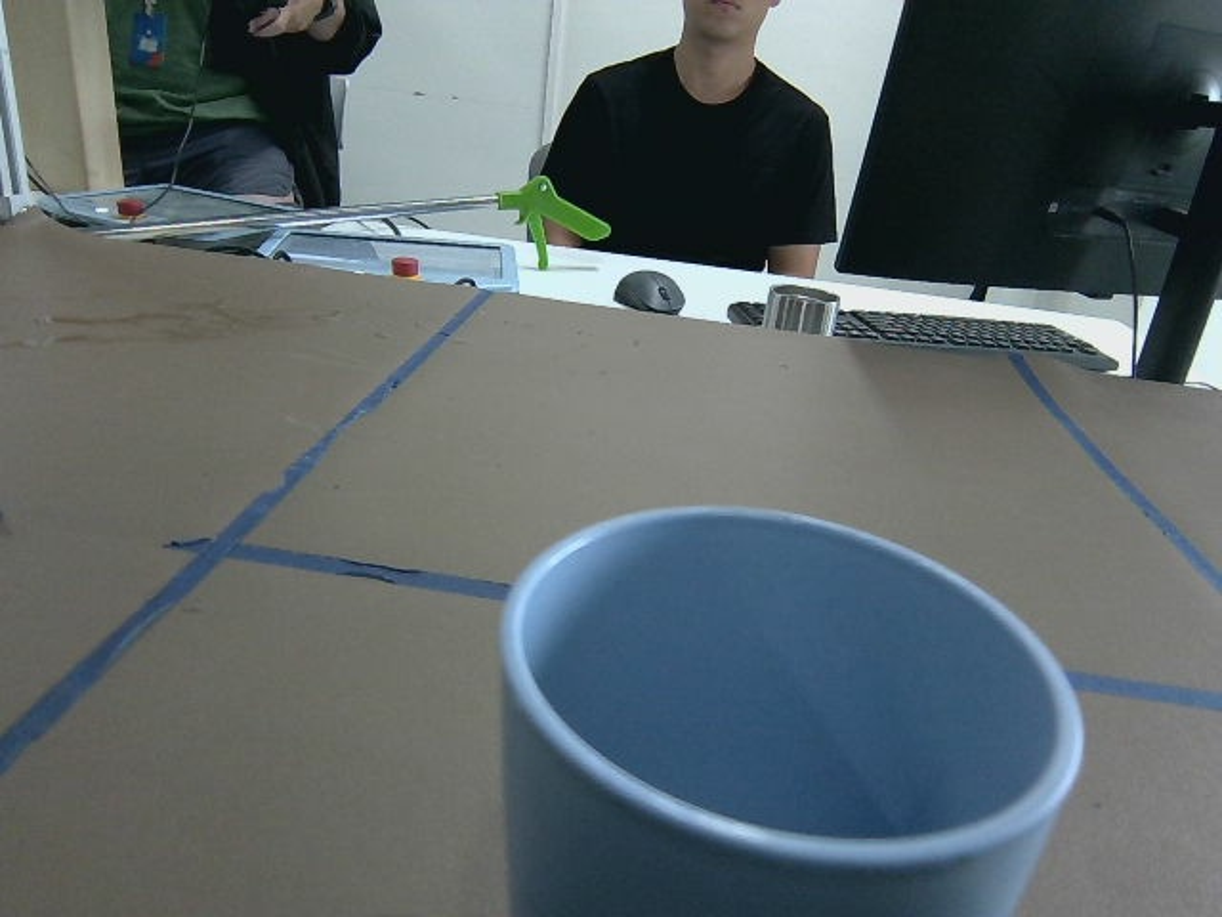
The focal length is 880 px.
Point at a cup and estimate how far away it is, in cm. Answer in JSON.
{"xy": [774, 715], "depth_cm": 16.4}
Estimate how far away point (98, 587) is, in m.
0.289
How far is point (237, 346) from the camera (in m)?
0.512
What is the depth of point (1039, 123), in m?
0.693
